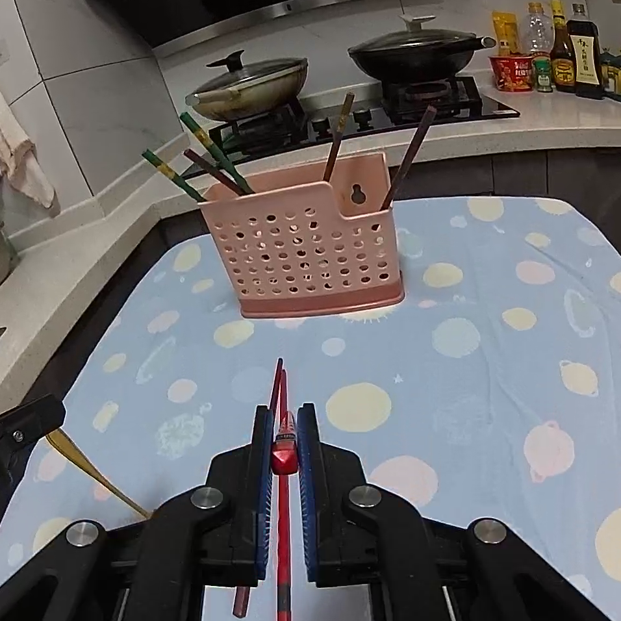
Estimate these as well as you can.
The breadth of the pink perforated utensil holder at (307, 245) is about 18 centimetres.
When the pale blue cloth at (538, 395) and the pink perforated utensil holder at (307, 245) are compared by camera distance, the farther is the pink perforated utensil holder.
